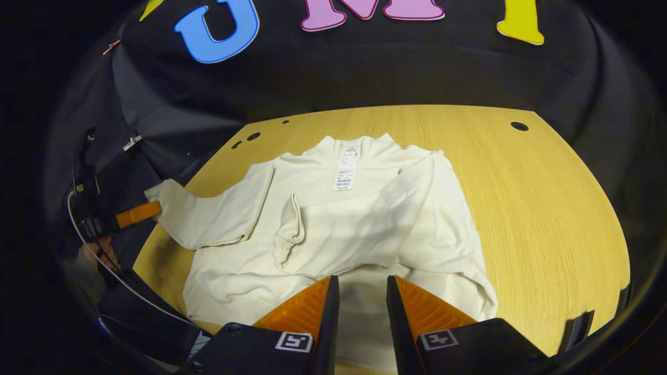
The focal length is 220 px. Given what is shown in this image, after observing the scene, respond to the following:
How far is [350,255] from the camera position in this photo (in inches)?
10.13

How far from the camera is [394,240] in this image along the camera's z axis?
0.684 ft

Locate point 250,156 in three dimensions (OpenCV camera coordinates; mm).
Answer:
(-247, -105, 593)

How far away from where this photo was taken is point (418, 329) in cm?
7.3

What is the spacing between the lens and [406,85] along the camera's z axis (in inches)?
21.32

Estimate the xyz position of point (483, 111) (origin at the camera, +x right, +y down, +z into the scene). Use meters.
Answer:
(0.446, -0.266, 0.489)

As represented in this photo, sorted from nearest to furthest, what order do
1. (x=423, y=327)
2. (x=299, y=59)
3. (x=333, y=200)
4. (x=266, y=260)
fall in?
(x=423, y=327) → (x=266, y=260) → (x=333, y=200) → (x=299, y=59)

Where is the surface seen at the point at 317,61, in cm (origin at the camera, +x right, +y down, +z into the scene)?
(-5.8, -41.8, 52.0)

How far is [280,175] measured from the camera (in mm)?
469

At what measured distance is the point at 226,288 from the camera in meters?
0.24

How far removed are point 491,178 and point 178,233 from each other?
1.872 ft

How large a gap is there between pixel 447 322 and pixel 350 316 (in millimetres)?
155

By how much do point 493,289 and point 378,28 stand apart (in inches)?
25.49

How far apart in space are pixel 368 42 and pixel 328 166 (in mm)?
403

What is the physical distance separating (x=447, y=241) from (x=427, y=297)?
0.508ft

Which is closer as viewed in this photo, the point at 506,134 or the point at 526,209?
the point at 526,209

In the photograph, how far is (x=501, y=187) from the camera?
0.916 feet

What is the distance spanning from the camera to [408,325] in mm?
79

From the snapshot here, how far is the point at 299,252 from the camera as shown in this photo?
294 mm

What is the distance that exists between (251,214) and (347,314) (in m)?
0.27

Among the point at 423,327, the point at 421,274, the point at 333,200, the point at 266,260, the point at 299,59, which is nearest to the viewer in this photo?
the point at 423,327

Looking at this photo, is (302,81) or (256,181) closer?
(256,181)

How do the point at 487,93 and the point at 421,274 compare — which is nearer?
the point at 421,274
